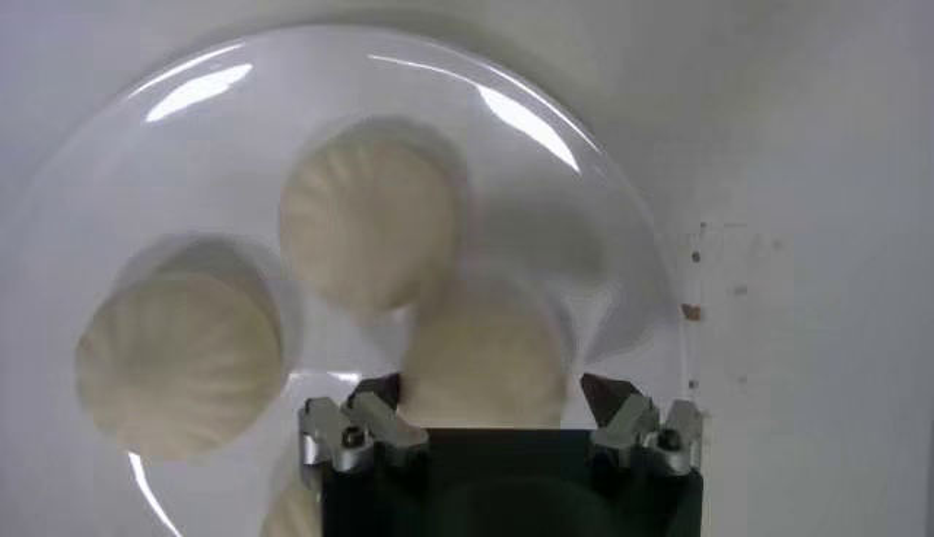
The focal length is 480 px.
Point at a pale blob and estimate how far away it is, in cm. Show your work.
Position in the image: (177, 362)
Opposite edges: (170, 278), (186, 455)
Size in the image = sqrt((186 - 170)^2 + (455 - 278)^2) = 178 px
Actual size: about 7.9 cm
Depth = focal length * actual size / size in the image = 480 * 7.9 / 178 = 21.3 cm
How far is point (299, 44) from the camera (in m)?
0.21
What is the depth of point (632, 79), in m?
0.25
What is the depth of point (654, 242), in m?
0.24
